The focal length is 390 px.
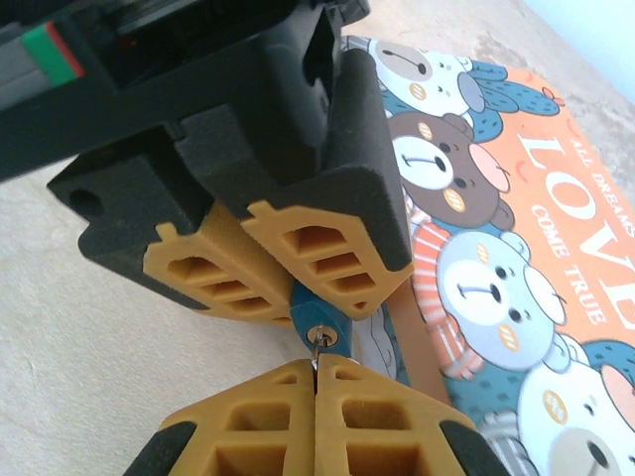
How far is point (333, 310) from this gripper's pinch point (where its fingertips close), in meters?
0.017

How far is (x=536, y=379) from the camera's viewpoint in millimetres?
106

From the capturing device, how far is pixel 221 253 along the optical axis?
7.5cm

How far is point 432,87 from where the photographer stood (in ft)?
0.517

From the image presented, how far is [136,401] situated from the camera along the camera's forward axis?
134 millimetres

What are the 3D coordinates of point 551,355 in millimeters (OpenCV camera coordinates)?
(68, 35, 112)

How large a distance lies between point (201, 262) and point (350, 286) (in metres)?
0.035

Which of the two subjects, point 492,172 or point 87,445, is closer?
point 87,445

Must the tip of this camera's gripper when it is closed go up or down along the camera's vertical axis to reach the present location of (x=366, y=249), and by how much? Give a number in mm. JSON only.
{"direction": "up", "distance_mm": 31}

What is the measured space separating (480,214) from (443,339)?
0.050 meters

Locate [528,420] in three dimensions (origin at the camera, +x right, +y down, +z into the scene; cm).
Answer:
(5.5, 4.8, 9.9)

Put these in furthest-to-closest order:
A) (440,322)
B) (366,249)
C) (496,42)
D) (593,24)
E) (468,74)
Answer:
(593,24) → (496,42) → (468,74) → (440,322) → (366,249)

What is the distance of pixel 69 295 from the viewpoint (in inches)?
5.58

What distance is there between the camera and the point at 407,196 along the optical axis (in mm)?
123

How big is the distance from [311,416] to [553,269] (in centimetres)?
10.4

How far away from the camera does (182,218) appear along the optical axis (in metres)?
0.067

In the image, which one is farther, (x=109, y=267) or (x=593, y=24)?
(x=593, y=24)

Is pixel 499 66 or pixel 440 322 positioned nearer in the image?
pixel 440 322

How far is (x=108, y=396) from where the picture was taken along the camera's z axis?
13.2cm

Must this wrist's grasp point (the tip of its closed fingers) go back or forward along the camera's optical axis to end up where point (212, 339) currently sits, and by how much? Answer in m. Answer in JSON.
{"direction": "forward", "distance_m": 0.058}

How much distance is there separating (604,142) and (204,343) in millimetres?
390

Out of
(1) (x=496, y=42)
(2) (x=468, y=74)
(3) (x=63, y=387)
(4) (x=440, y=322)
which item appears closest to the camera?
(4) (x=440, y=322)

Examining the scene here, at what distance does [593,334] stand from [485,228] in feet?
0.152

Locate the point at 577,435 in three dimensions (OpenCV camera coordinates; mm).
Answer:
(69, 53, 102)

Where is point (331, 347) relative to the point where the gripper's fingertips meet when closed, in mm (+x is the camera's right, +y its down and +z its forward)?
(4, -4, 10)

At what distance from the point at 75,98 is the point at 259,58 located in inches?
0.95

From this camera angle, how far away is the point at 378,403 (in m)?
0.072
